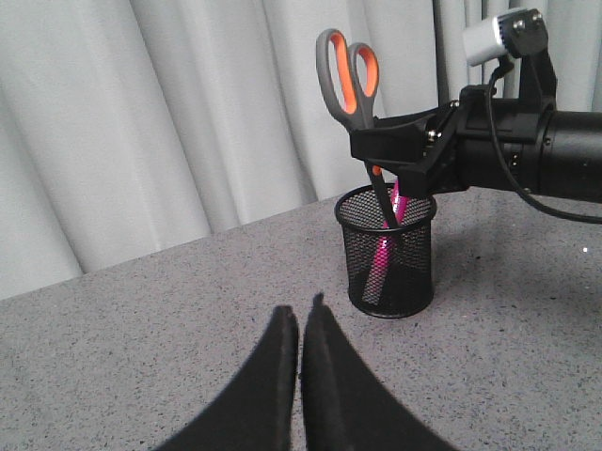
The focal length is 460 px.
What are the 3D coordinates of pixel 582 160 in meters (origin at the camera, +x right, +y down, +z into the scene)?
(0.159, -0.026, 0.265)

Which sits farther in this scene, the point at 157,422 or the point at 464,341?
the point at 464,341

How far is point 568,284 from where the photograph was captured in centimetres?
42.5

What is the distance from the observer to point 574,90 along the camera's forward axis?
745mm

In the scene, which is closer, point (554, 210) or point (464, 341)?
point (554, 210)

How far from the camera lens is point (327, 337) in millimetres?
93

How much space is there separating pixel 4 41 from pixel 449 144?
0.443 meters

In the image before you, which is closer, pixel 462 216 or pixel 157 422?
pixel 157 422

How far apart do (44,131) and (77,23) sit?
0.422 ft

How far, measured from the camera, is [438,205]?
0.586 metres

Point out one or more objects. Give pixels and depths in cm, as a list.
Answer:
- scissors (347, 79): 34.2 cm
- bin (388, 272): 39.5 cm

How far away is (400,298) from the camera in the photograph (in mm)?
407

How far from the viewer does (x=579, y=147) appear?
0.266m

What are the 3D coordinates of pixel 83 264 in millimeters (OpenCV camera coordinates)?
(-270, 71, 577)

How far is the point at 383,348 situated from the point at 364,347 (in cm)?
1.6

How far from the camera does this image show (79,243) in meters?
0.570

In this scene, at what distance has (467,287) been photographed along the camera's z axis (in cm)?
44.1

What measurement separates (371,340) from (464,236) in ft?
0.619
